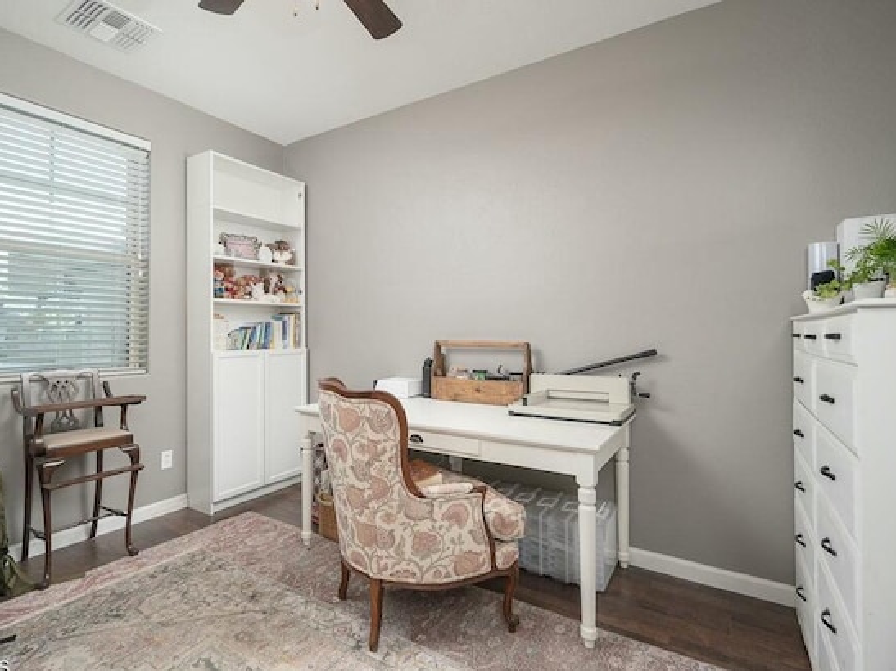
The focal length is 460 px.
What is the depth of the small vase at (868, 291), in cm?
133.3
